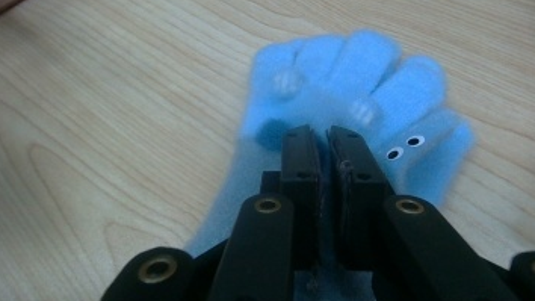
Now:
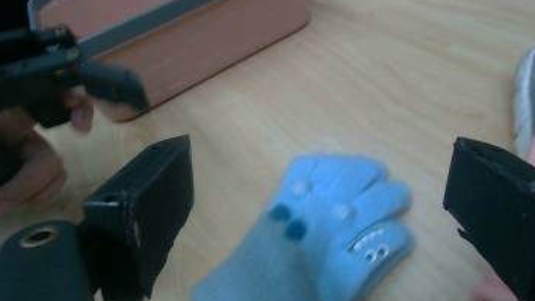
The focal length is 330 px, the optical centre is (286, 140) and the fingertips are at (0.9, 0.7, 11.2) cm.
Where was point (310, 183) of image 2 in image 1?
[301, 74]
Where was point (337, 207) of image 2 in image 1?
[356, 106]
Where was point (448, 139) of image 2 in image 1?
out of view
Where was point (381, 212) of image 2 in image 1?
[420, 109]
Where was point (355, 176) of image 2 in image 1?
[366, 55]
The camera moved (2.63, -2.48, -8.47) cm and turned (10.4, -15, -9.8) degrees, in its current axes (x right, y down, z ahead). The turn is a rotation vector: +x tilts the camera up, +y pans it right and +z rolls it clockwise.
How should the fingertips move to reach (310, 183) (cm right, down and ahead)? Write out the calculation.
In image 1: (301, 74)
Lens distortion: small
Corrected for the turn = (301, 74) rotated by (-10.4, 15, 9.8) degrees = (396, 144)
Disparity in x = 396 - 310 = 86 px
Pixels from centre = 396 - 286 = 110 px
Depth = (focal length × move right - pixels from centre × move ahead) / disparity = (330 × 2.63 - 110 × (-8.47)) / 86 = (867.9 - (-931.7)) / 86 = 1799.6 / 86 = 20.9 cm
Right of the camera = (x - centre x) × depth / focal length = (310 - 286) × 20.9 / 330 = 1.5 cm
Down from the camera = (y - centre y) × depth / focal length = (183 - 140) × 20.9 / 330 = 2.7 cm
From the fingertips = (right, down, depth) - fingertips = (1.5, 2.7, 20.9) - (0.9, 0.7, 11.2) = (0.6, 2.0, 9.7) cm
Between the fingers? no
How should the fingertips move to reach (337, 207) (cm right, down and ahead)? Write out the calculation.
In image 1: (356, 106)
Lens distortion: small
Corrected for the turn = (356, 106) rotated by (-10.4, 15, 9.8) degrees = (454, 187)
Disparity in x = 454 - 337 = 117 px
Pixels from centre = 454 - 286 = 168 px
Depth = (focal length × move right - pixels from centre × move ahead) / disparity = (330 × 2.63 - 168 × (-8.47)) / 117 = (867.9 - (-1422.96)) / 117 = 2290.86 / 117 = 19.6 cm
Right of the camera = (x - centre x) × depth / focal length = (337 - 286) × 19.6 / 330 = 3.0 cm
Down from the camera = (y - centre y) × depth / focal length = (207 - 140) × 19.6 / 330 = 4.0 cm
From the fingertips = (right, down, depth) - fingertips = (3.0, 4.0, 19.6) - (0.9, 0.7, 11.2) = (2.1, 3.3, 8.4) cm
Between the fingers? no
